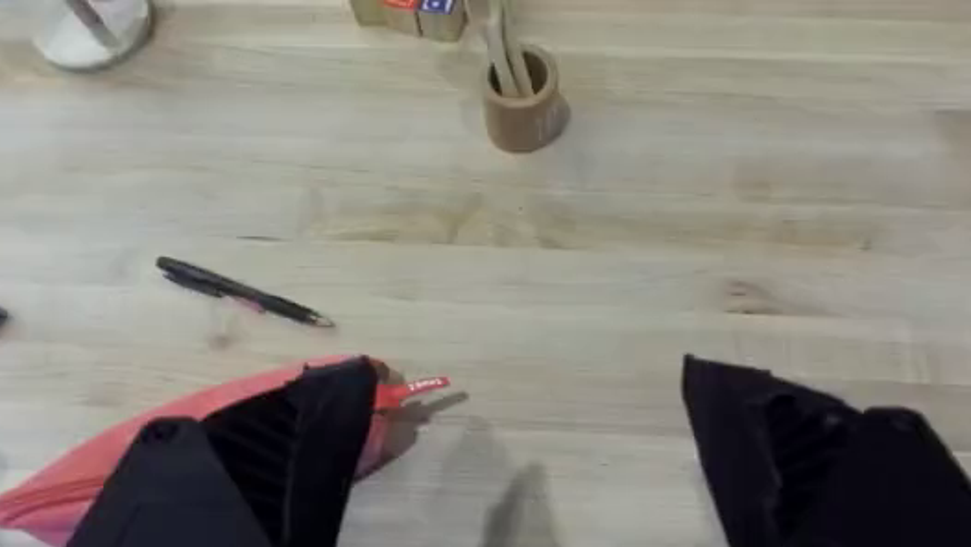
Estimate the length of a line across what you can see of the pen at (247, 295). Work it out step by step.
Actual span ≈ 14.2 cm
Opposite edges: (157, 266), (332, 324)
Apparent span = √((332 - 157)² + (324 - 266)²) = 184 px
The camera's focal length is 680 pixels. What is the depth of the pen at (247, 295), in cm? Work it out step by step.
Distance = focal length · actual span / apparent span = 680 · 14.2 / 184 = 52.5 cm
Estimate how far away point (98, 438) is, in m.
0.410
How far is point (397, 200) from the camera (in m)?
0.526
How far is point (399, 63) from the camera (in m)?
0.571
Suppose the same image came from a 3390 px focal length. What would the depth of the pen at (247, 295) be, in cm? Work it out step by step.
Distance = focal length · actual span / apparent span = 3390 · 14.2 / 184 = 261.6 cm
